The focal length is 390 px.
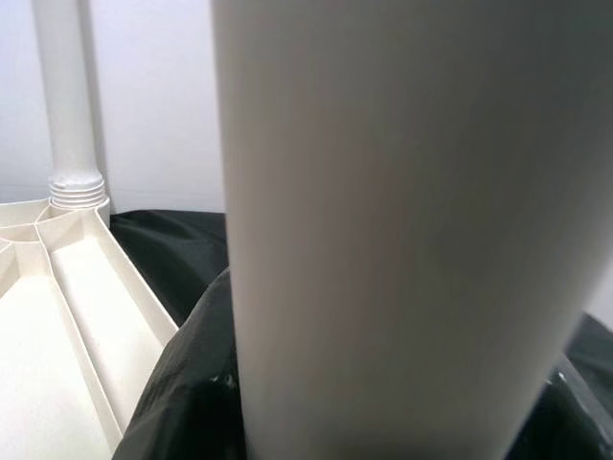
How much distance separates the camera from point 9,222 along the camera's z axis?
41.9 centimetres

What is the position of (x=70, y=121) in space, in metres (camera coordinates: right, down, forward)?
(-0.269, -0.118, 0.437)

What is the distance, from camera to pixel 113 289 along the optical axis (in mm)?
383

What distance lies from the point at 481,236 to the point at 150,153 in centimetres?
50.4

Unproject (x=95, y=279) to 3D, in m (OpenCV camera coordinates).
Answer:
(-0.217, 0.056, 0.395)

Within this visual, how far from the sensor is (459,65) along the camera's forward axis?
41mm

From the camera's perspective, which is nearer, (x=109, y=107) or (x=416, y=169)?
(x=416, y=169)

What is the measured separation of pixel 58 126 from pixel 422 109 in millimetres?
499

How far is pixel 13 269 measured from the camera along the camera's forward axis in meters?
0.380

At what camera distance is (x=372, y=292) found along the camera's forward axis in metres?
0.052

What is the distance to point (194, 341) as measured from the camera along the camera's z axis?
0.060 meters

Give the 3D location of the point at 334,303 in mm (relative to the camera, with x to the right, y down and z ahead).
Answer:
(4, 11, 54)

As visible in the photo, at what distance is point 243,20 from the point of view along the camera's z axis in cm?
4.6

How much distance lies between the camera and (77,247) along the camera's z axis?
44.2cm

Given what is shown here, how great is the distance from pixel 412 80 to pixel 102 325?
0.366 metres

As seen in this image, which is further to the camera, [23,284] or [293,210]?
[23,284]

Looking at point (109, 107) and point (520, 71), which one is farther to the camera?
point (109, 107)

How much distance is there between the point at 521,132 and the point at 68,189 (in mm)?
513

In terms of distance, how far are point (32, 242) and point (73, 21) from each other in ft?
0.786

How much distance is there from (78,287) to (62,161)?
0.162 meters

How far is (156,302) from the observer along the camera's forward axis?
34.2 cm
